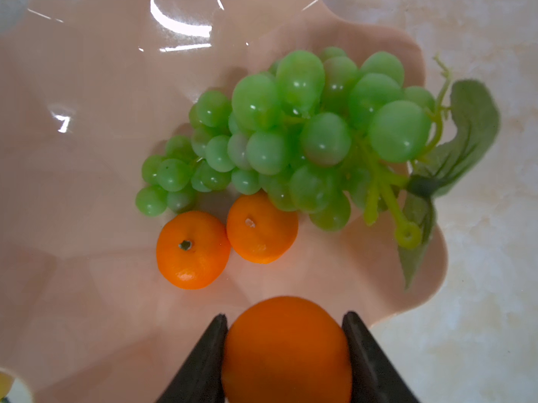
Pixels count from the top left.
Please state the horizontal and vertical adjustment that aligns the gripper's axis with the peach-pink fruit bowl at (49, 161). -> You'd move 14.4 centimetres to the left and 3.1 centimetres up.
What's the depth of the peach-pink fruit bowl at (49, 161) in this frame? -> 15.3 centimetres from the camera.
